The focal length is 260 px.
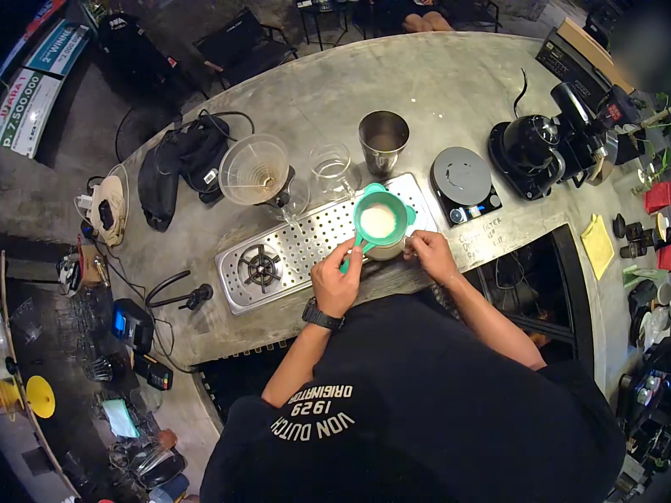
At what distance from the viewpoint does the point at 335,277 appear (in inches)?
15.05

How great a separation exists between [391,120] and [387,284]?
1.109 ft

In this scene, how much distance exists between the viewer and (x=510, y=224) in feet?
1.72

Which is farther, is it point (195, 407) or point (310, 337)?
point (195, 407)

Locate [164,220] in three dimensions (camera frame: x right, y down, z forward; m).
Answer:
(-0.492, -0.091, 0.621)

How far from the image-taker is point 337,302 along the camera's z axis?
388mm

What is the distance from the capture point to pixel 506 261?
1.22 meters

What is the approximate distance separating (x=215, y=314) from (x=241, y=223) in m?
0.24

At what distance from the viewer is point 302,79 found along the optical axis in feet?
2.06

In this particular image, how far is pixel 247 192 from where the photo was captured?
17.13 inches

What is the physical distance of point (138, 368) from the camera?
627 mm

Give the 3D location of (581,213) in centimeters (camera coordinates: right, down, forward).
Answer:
(73.6, -12.5, 50.2)

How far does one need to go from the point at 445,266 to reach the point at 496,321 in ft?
0.44

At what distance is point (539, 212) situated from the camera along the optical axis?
0.51 m

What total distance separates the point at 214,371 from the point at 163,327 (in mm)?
229

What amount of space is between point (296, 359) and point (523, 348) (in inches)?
15.09

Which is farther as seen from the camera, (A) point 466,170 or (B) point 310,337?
(A) point 466,170

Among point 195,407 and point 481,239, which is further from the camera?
point 195,407

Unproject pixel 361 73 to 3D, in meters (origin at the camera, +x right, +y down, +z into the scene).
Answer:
(0.067, -0.515, 0.612)

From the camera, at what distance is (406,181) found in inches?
22.22

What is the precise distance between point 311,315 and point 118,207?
2.660 feet
